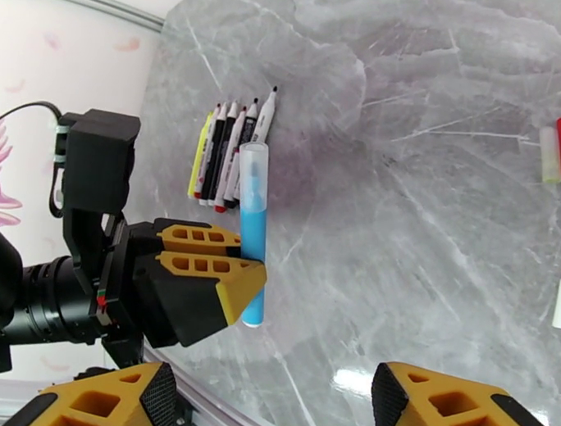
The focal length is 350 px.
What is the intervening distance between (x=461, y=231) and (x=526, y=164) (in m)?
0.07

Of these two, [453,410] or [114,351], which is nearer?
[453,410]

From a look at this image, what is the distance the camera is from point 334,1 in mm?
335

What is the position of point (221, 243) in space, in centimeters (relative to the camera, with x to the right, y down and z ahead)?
(-3.7, 1.9, 21.5)

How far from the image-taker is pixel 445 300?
22.6 cm

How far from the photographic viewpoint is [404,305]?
24.9 cm

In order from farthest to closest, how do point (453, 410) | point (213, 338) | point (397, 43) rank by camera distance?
point (213, 338), point (397, 43), point (453, 410)

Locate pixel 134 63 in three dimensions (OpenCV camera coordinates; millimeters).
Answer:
(-352, -361, 724)

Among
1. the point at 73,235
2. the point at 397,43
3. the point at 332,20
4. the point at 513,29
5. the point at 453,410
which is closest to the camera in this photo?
the point at 453,410

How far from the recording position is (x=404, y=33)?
0.887 feet

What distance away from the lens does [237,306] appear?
19.5 cm

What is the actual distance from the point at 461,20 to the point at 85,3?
78.1cm

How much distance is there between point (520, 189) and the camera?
0.20 m

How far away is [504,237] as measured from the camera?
0.20m

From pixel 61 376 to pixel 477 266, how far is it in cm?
85.6

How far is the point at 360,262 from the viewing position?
28.3 cm

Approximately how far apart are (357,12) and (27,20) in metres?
0.72

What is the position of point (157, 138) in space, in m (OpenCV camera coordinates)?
(-0.227, -0.138, 0.602)

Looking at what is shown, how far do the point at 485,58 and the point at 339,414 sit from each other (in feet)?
1.07

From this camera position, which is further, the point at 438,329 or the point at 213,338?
the point at 213,338

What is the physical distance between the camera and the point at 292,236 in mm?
340

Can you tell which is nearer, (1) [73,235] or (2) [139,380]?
(2) [139,380]

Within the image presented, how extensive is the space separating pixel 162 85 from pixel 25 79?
1.087 feet
